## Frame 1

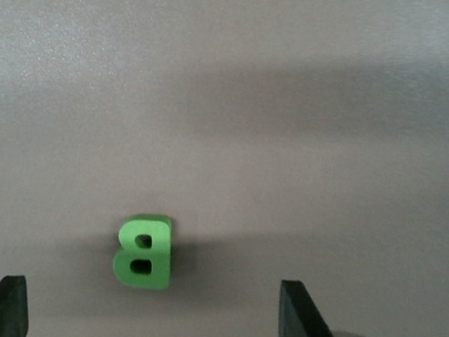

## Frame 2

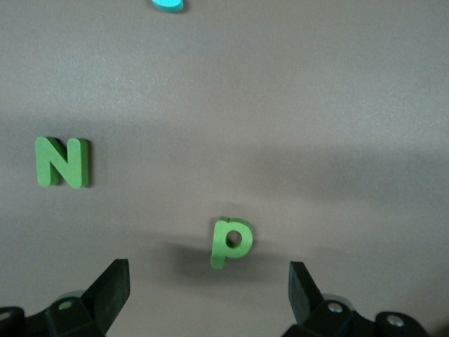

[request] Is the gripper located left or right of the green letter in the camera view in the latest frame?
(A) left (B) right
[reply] (B)
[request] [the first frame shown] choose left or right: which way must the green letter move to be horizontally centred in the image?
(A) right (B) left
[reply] (A)
